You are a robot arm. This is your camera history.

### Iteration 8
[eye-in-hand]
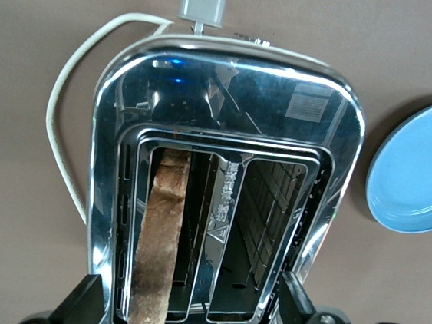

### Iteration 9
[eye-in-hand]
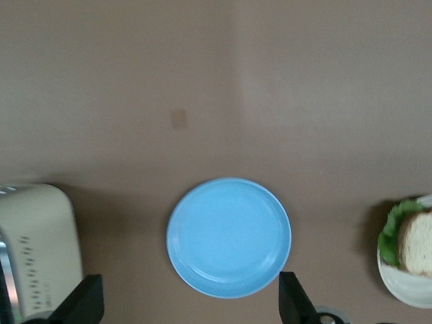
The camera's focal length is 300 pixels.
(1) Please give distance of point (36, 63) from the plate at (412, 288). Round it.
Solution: 72 cm
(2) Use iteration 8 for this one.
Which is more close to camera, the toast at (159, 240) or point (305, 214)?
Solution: The toast at (159, 240)
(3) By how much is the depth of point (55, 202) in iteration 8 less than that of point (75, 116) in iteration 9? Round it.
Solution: 10 cm
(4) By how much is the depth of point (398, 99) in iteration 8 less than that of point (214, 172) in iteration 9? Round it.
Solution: 12 cm
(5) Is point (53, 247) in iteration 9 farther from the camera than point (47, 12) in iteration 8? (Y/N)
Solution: Y
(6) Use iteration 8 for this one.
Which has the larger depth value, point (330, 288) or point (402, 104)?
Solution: Point (330, 288)
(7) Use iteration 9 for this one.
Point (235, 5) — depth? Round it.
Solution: 46 cm
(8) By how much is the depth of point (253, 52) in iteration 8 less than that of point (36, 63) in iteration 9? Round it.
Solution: 30 cm
